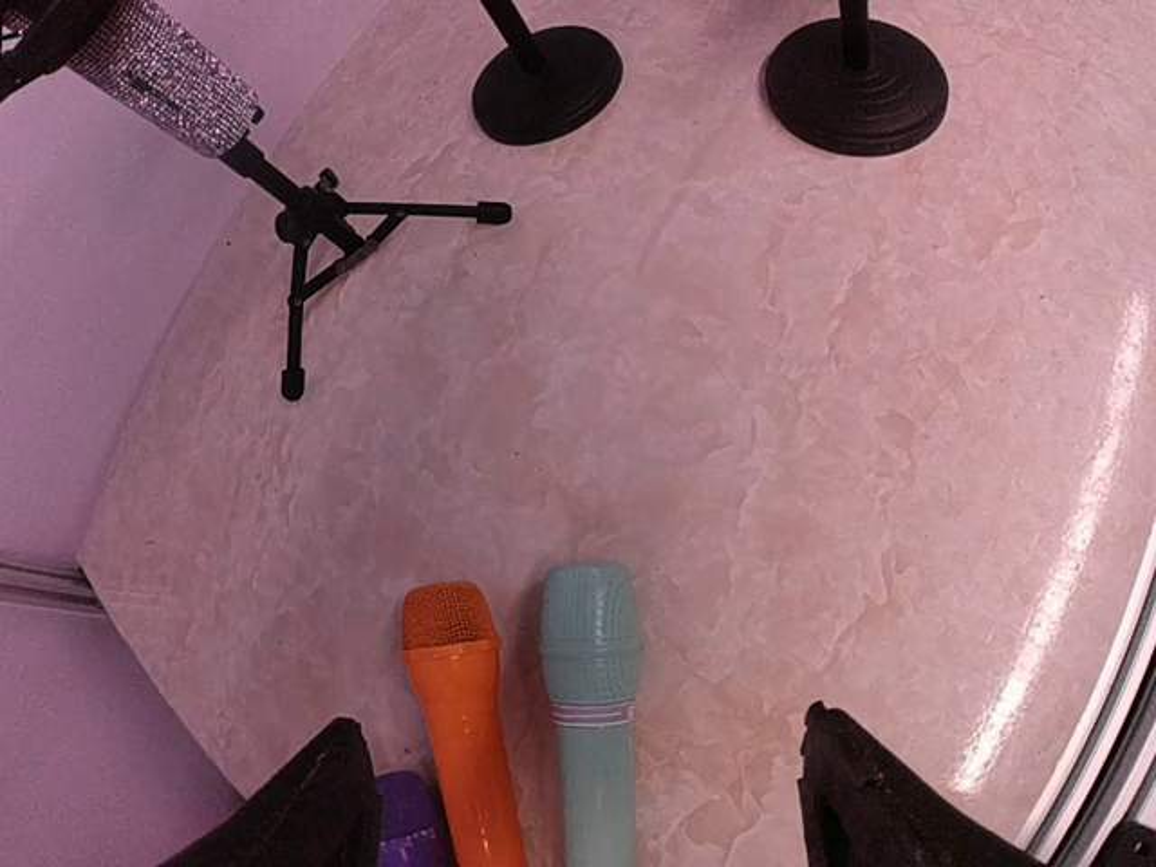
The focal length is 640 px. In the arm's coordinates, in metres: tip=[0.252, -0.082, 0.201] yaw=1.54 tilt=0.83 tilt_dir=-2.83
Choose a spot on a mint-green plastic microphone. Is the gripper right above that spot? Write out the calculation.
Mint-green plastic microphone: at (591, 636)
Going straight down, the gripper lands at: (740, 668)
Gap right in the image ≈ -0.058 m
Gap up in the image ≈ 0.018 m
Image right, in the arm's axes = (cos(yaw), sin(yaw)) = (cos(1.54), sin(1.54)) = (0.031, 1.000)
Image up, in the arm's axes = (-sin(yaw), cos(yaw)) = (-1.000, 0.031)
Move = gap right × image right + gap up × image up = -0.058 × (0.031, 1.000) + 0.018 × (-1.000, 0.031) = (-0.020, -0.057) m
Goal = tip + move = (0.252, -0.082) + (-0.020, -0.057) = (0.232, -0.139) m
Distance to move = √((-0.020)² + (-0.057)²) = 0.060 m
Lined up (within 0.02 m)? 0.060 ≥ 0.02, so no
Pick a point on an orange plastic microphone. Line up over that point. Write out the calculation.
Orange plastic microphone: at (452, 642)
Going straight down, the gripper lands at: (740, 668)
Gap right in the image ≈ -0.121 m
Gap up in the image ≈ 0.016 m
Image right, in the arm's axes = (cos(yaw), sin(yaw)) = (cos(1.54), sin(1.54)) = (0.031, 1.000)
Image up, in the arm's axes = (-sin(yaw), cos(yaw)) = (-1.000, 0.031)
Move = gap right × image right + gap up × image up = -0.121 × (0.031, 1.000) + 0.016 × (-1.000, 0.031) = (-0.020, -0.121) m
Goal = tip + move = (0.252, -0.082) + (-0.020, -0.121) = (0.232, -0.203) m
Distance to move = √((-0.020)² + (-0.121)²) = 0.123 m
Lined up before the move (within 0.02 m)? 0.123 ≥ 0.02, so no
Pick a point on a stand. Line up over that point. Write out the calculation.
Stand: at (857, 85)
Going straight down, the gripper lands at: (740, 668)
Gap right in the image ≈ 0.109 m
Gap up in the image ≈ 0.299 m
Image right, in the arm's axes = (cos(yaw), sin(yaw)) = (cos(1.54), sin(1.54)) = (0.031, 1.000)
Image up, in the arm's axes = (-sin(yaw), cos(yaw)) = (-1.000, 0.031)
Move = gap right × image right + gap up × image up = 0.109 × (0.031, 1.000) + 0.299 × (-1.000, 0.031) = (-0.296, 0.118) m
Goal = tip + move = (0.252, -0.082) + (-0.296, 0.118) = (-0.044, 0.036) m
Distance to move = √((-0.296)² + 0.118²) = 0.319 m
Lined up before the move (within 0.02 m)? 0.319 ≥ 0.02, so no
